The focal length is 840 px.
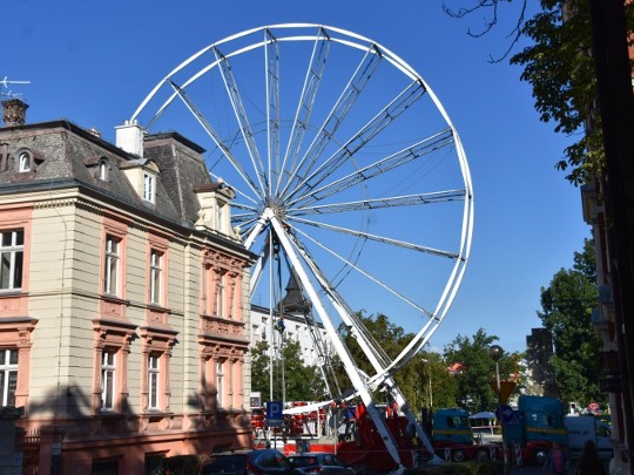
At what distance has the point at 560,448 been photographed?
26.7 meters

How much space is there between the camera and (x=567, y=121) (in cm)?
1601

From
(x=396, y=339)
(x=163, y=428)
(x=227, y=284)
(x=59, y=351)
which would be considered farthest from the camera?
(x=396, y=339)

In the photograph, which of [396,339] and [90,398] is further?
[396,339]

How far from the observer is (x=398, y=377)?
66178mm

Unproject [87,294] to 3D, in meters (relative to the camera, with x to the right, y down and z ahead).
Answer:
(-6.91, 1.73, 25.12)

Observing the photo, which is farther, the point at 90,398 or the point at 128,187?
the point at 128,187

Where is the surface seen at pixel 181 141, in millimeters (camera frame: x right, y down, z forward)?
(-5791, -4110, 35650)

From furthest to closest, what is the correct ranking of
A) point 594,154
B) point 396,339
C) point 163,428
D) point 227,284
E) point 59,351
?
point 396,339 > point 227,284 > point 163,428 > point 59,351 > point 594,154

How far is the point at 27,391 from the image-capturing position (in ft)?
78.6

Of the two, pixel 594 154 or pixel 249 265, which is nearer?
pixel 594 154

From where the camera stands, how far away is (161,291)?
29847mm

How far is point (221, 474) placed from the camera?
73.4 ft

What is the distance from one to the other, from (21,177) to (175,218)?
6.44 m

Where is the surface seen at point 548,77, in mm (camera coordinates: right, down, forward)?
(4327, -2980, 15622)

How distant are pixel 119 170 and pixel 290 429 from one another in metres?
29.9

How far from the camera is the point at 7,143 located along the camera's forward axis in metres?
27.4

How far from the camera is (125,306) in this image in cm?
2722

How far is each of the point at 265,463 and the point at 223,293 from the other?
1241 centimetres

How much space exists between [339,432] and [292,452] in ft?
44.0

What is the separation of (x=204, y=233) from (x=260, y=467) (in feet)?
39.2

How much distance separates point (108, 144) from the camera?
29.7m

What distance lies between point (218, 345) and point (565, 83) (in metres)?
20.8
